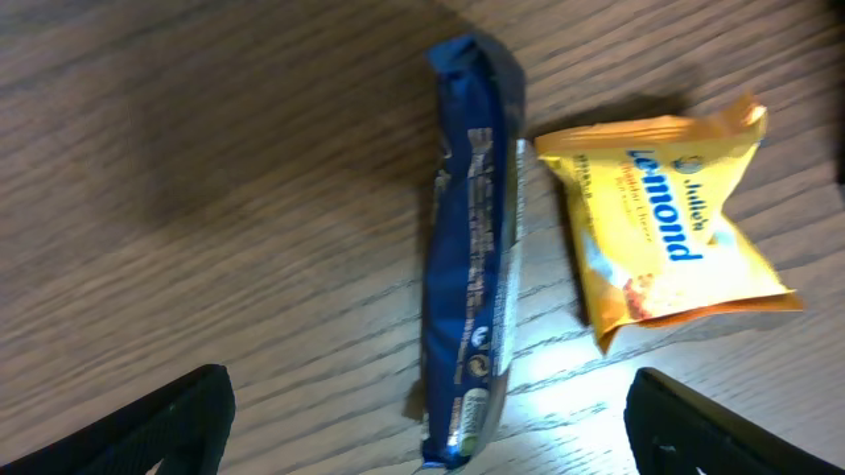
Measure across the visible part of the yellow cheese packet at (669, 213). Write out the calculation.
Physical size ≈ 6.7 cm
Opposite edges: (649, 119), (692, 318)
Size in the image = √((692 - 649)² + (318 - 119)²) = 204 px
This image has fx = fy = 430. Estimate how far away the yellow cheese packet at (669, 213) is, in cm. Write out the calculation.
Depth = focal length · physical size / size in the image = 430 · 6.7 / 204 = 14.1 cm
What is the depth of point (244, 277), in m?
0.157
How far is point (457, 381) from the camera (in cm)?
14.1
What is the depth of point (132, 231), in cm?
15.3
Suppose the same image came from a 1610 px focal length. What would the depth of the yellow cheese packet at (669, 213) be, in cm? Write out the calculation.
Depth = focal length · physical size / size in the image = 1610 · 6.7 / 204 = 52.9 cm
